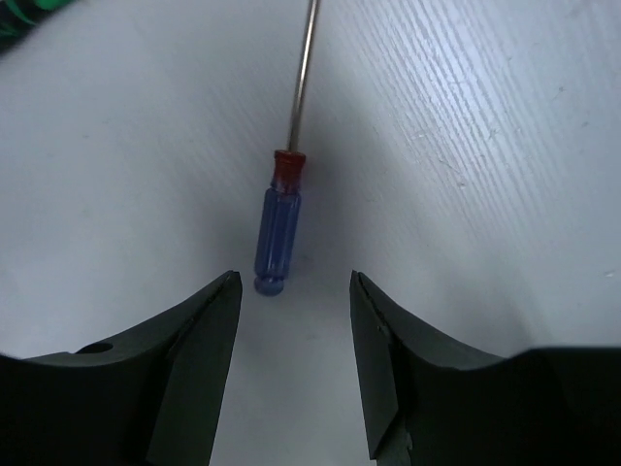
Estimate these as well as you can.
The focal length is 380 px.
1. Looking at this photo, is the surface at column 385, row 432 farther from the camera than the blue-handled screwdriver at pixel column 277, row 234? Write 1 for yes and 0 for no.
0
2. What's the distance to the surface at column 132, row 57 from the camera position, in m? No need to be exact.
0.18 m.
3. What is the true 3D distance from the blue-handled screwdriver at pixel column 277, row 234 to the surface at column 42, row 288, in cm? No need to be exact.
16 cm.
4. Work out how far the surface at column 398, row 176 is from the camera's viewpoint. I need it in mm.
178 mm.
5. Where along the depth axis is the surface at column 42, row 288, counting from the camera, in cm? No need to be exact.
23 cm.
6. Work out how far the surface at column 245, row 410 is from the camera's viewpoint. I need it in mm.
242 mm.
